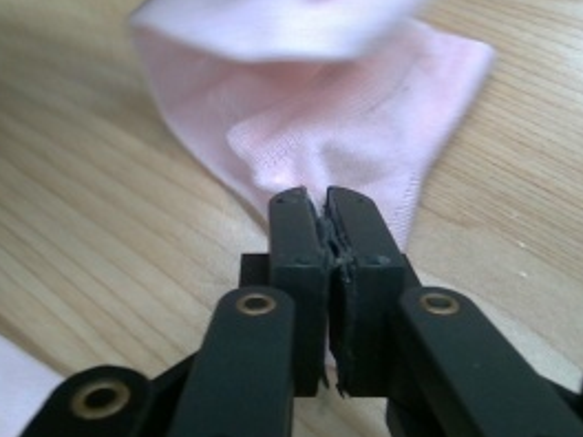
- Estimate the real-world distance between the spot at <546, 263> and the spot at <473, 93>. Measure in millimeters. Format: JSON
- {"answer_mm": 51}
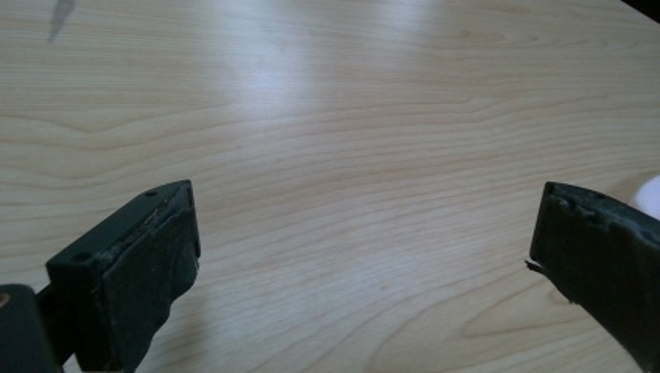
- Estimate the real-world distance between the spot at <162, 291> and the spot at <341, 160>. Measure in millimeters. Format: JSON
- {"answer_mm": 107}
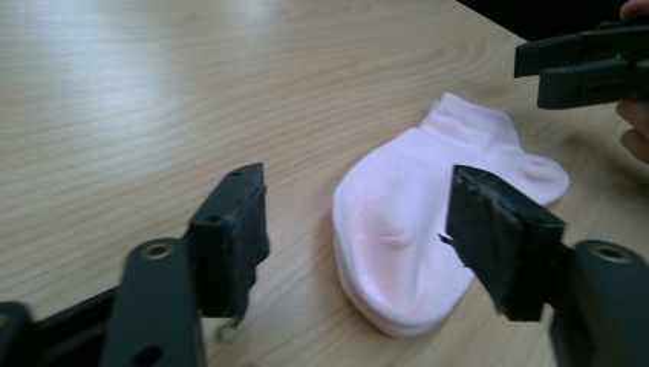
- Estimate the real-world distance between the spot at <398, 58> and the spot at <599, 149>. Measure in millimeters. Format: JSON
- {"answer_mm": 192}
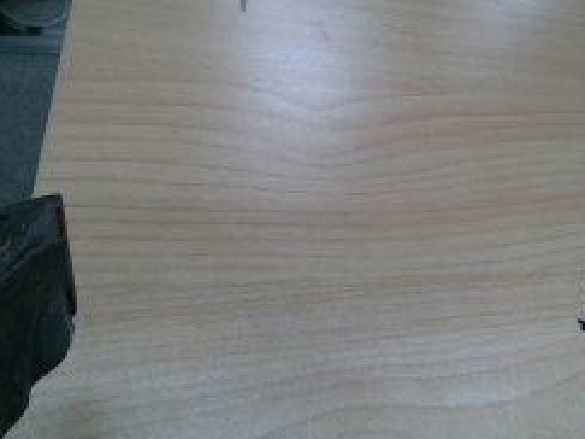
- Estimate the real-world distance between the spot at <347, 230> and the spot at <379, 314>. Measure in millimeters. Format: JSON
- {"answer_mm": 29}
